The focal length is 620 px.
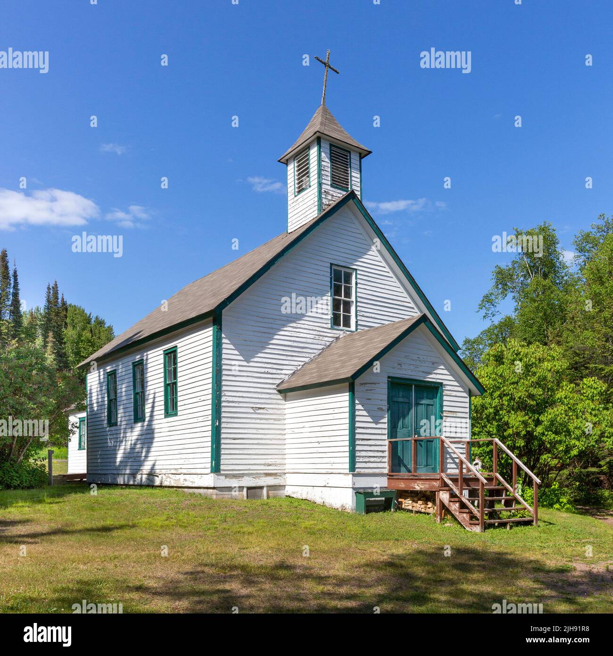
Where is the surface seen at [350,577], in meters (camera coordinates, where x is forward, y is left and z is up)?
(8.36, -0.59, -3.34)

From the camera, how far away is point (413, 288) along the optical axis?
67.6ft

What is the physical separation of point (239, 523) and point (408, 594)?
5.06 m

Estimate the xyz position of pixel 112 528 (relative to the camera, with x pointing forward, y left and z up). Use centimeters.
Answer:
(1120, 347, -359)

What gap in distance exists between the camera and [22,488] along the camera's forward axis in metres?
19.0

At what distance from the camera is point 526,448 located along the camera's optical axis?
2067 cm

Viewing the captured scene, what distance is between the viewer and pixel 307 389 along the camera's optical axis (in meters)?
15.9

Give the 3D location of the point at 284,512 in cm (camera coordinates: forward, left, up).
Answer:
(1340, 48, -395)

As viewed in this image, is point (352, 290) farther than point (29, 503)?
Yes

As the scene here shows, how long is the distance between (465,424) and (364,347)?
3.89 metres

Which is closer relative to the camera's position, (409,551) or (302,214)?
(409,551)

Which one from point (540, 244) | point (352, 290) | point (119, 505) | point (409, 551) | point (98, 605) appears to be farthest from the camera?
point (540, 244)

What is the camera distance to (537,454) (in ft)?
68.5

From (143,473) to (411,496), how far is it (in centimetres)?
845

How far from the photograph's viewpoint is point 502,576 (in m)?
8.76

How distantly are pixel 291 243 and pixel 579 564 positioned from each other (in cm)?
1071

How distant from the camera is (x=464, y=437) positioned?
17.3m

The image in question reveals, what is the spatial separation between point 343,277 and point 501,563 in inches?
418

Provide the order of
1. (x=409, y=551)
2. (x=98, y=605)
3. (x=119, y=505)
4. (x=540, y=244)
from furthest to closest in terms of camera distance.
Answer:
1. (x=540, y=244)
2. (x=119, y=505)
3. (x=409, y=551)
4. (x=98, y=605)

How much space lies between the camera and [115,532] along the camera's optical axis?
10797 mm

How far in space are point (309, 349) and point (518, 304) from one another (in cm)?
3210

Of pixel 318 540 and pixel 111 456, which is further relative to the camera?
pixel 111 456

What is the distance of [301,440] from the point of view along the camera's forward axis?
53.1 feet
